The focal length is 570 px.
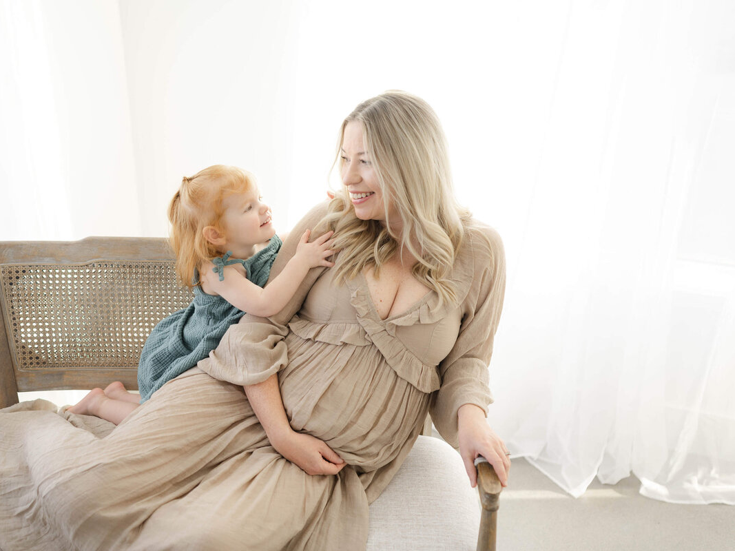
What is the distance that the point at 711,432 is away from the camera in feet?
7.49

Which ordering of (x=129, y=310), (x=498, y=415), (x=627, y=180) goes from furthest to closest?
(x=498, y=415)
(x=627, y=180)
(x=129, y=310)

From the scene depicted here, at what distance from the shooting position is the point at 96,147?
2489mm

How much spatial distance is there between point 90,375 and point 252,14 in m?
1.60

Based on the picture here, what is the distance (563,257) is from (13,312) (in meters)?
1.98

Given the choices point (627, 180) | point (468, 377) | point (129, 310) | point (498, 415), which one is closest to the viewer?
point (468, 377)

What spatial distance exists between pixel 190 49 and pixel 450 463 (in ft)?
6.69

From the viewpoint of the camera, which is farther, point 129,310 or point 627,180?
point 627,180

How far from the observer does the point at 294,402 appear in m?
1.42

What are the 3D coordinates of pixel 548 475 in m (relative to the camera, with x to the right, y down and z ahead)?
(0.78, 0.86, 2.44)

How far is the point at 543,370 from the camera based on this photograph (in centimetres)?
249

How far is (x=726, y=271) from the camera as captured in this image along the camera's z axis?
7.08 ft

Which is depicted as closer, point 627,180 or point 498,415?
point 627,180

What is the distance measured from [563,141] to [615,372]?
3.19 ft

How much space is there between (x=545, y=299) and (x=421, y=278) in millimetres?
1151

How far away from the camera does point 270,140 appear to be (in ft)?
8.37

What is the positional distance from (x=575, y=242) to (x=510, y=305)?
38 centimetres

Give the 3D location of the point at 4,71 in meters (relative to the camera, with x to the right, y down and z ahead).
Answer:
(-1.29, -0.73, 2.05)

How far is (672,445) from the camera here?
7.60 ft

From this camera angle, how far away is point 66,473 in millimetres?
1192

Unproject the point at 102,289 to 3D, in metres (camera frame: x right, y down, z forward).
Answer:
(-0.82, 0.04, 1.78)

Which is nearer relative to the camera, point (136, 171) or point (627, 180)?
point (627, 180)

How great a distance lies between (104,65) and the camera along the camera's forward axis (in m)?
2.46
